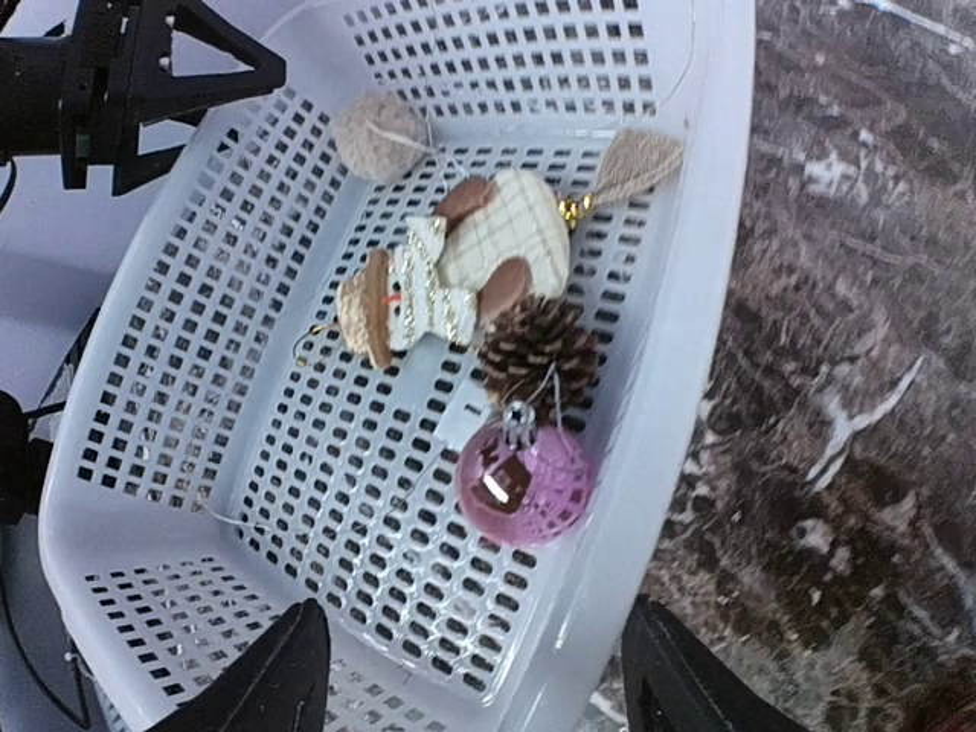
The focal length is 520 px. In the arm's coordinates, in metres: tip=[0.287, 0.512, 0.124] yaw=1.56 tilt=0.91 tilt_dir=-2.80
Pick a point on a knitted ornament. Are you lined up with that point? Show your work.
Knitted ornament: pixel (382, 136)
Going straight down, the gripper lands at: (588, 599)
Error right in the picture ≈ -0.083 m
Error up in the picture ≈ 0.230 m
Picture right, in the arm's axes = (cos(yaw), sin(yaw)) = (cos(1.56), sin(1.56)) = (0.011, 1.000)
Picture up, in the arm's axes = (-sin(yaw), cos(yaw)) = (-1.000, 0.011)
Move = error right × picture right + error up × picture up = -0.083 × (0.011, 1.000) + 0.230 × (-1.000, 0.011) = (-0.231, -0.080) m
Goal = tip + move = (0.287, 0.512) + (-0.231, -0.080) = (0.056, 0.432) m
Distance to move = √((-0.231)² + (-0.080)²) = 0.244 m
Lined up (within 0.02 m)? 0.244 ≥ 0.02, so no
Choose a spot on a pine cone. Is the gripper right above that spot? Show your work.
Pine cone: pixel (534, 336)
Going straight down, the gripper lands at: (588, 599)
Error right in the picture ≈ -0.006 m
Error up in the picture ≈ 0.093 m
Picture right, in the arm's axes = (cos(yaw), sin(yaw)) = (cos(1.56), sin(1.56)) = (0.011, 1.000)
Picture up, in the arm's axes = (-sin(yaw), cos(yaw)) = (-1.000, 0.011)
Move = error right × picture right + error up × picture up = -0.006 × (0.011, 1.000) + 0.093 × (-1.000, 0.011) = (-0.093, -0.005) m
Goal = tip + move = (0.287, 0.512) + (-0.093, -0.005) = (0.194, 0.507) m
Distance to move = √((-0.093)² + (-0.005)²) = 0.093 m
Lined up (within 0.02 m)? 0.093 ≥ 0.02, so no
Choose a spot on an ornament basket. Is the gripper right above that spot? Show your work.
Ornament basket: pixel (194, 418)
Going straight down, the gripper lands at: (588, 599)
Error right in the picture ≈ -0.190 m
Error up in the picture ≈ 0.082 m
Picture right, in the arm's axes = (cos(yaw), sin(yaw)) = (cos(1.56), sin(1.56)) = (0.011, 1.000)
Picture up, in the arm's axes = (-sin(yaw), cos(yaw)) = (-1.000, 0.011)
Move = error right × picture right + error up × picture up = -0.190 × (0.011, 1.000) + 0.082 × (-1.000, 0.011) = (-0.084, -0.189) m
Goal = tip + move = (0.287, 0.512) + (-0.084, -0.189) = (0.203, 0.323) m
Distance to move = √((-0.084)² + (-0.189)²) = 0.207 m
Lined up (within 0.02 m)? 0.207 ≥ 0.02, so no
